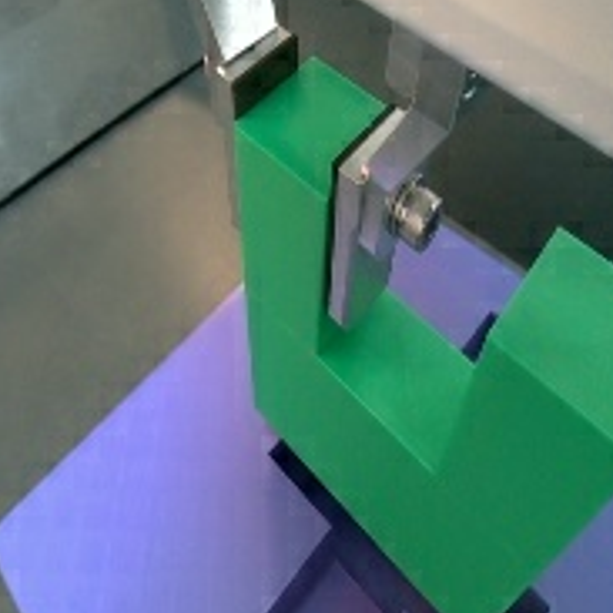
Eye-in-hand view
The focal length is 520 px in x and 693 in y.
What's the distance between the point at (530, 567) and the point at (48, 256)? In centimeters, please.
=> 34
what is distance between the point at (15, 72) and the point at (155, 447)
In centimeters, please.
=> 31
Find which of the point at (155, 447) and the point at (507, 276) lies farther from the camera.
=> point at (507, 276)
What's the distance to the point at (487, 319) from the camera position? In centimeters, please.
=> 24
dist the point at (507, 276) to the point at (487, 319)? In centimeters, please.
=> 2
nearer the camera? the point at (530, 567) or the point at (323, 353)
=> point at (530, 567)
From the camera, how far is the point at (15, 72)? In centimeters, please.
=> 41
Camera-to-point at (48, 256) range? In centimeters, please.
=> 36
